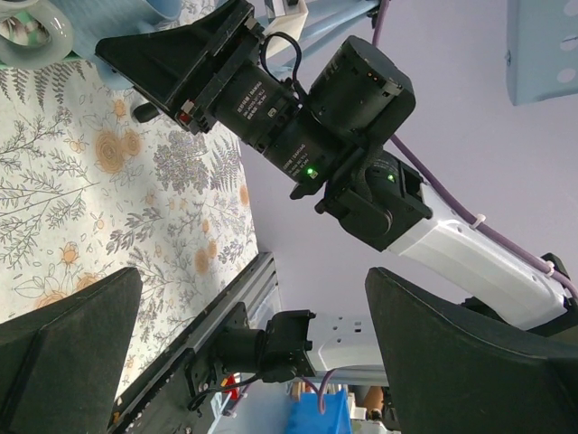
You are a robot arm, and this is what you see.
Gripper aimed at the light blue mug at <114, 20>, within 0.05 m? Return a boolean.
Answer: False
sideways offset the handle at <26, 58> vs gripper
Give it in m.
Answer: 0.16 m left
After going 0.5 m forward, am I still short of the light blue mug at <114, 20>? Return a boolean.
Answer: False
